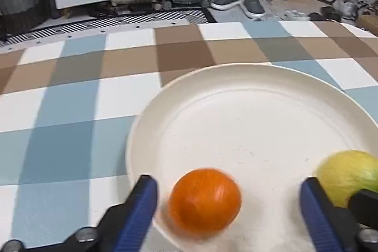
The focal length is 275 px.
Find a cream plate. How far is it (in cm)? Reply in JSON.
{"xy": [259, 115], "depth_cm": 26.9}
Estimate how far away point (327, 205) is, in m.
0.09
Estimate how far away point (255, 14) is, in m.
1.69
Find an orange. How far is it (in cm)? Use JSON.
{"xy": [205, 206], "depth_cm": 15.3}
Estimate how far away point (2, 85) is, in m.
0.28
